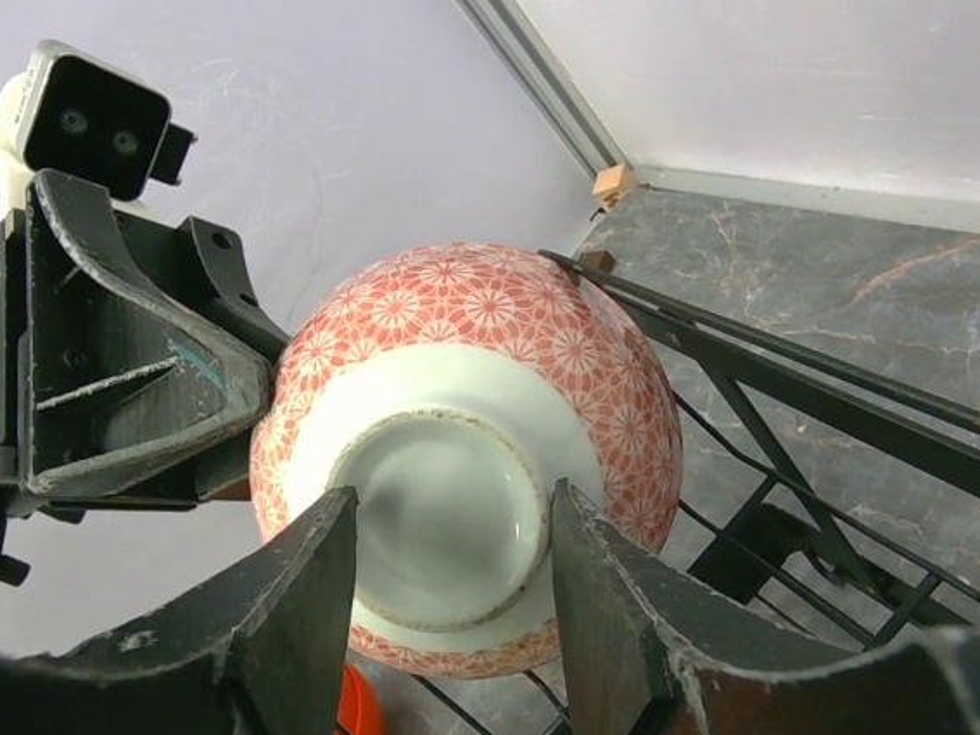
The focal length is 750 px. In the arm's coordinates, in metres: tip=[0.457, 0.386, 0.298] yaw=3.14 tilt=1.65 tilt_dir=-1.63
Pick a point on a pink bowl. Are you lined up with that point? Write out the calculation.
Pink bowl: pixel (470, 388)
Where the gripper would land if lowered vertically: (458, 507)
Gap right in the image ≈ 0.009 m
Gap up in the image ≈ 0.023 m
Image right, in the arm's axes = (cos(yaw), sin(yaw)) = (cos(3.14), sin(3.14)) = (-1.000, 0.002)
Image up, in the arm's axes = (-sin(yaw), cos(yaw)) = (-0.002, -1.000)
Move = gap right × image right + gap up × image up = 0.009 × (-1.000, 0.002) + 0.023 × (-0.002, -1.000) = (-0.009, -0.023) m
Target = tip + move = (0.457, 0.386) + (-0.009, -0.023) = (0.448, 0.363) m
Distance to move = √((-0.009)² + (-0.023)²) = 0.025 m
Lined up (within 0.02 m)? 0.025 ≥ 0.02, so no
